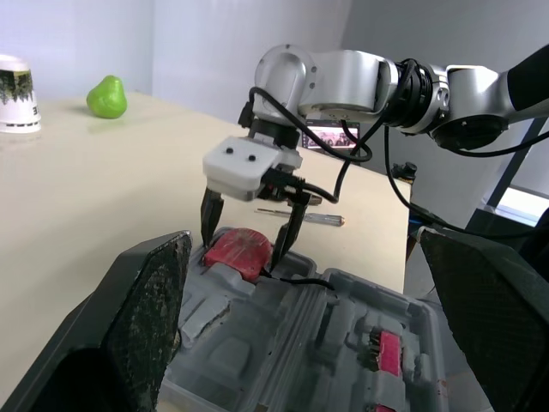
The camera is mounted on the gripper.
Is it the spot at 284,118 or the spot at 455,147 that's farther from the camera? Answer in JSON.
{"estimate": "spot at 455,147"}
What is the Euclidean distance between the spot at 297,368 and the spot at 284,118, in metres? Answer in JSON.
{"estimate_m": 0.202}
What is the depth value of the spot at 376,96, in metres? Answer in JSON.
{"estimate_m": 0.301}
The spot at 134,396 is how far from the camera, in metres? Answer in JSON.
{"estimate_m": 0.063}
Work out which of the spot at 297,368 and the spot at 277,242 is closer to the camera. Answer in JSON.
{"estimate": "spot at 297,368"}
